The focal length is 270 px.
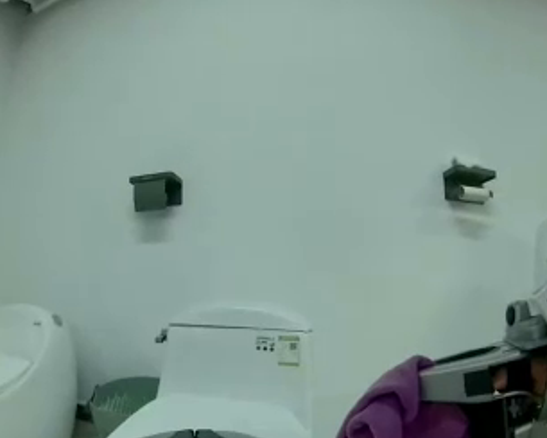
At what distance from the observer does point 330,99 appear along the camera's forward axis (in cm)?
109.5

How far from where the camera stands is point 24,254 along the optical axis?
3.342 ft

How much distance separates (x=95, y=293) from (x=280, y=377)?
0.88m

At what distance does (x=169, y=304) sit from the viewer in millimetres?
957

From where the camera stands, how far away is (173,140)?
1.08 meters

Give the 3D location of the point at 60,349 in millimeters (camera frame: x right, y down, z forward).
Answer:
(-711, 413, 652)

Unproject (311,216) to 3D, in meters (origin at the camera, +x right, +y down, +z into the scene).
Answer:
(0.133, -0.011, 1.008)

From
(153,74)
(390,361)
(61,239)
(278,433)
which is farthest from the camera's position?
(153,74)

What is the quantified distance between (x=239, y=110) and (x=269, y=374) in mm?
955

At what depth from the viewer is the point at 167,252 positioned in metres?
1.00

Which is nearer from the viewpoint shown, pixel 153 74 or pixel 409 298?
pixel 409 298

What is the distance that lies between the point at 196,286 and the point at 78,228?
0.63 metres

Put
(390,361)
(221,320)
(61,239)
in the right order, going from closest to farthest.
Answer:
1. (221,320)
2. (390,361)
3. (61,239)

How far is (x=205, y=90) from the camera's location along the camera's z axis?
112.4cm

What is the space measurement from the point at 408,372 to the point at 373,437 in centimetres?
6.3

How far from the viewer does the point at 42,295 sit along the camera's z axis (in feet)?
3.20

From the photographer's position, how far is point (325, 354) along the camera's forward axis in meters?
0.92

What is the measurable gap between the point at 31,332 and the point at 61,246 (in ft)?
1.64

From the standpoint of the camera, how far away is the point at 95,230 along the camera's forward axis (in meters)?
1.02

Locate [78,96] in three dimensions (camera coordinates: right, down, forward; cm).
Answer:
(-92.9, -70.0, 116.9)

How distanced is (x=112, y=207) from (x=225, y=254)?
540 millimetres

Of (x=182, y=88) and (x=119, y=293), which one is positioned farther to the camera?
(x=182, y=88)

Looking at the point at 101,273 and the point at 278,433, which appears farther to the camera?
the point at 101,273
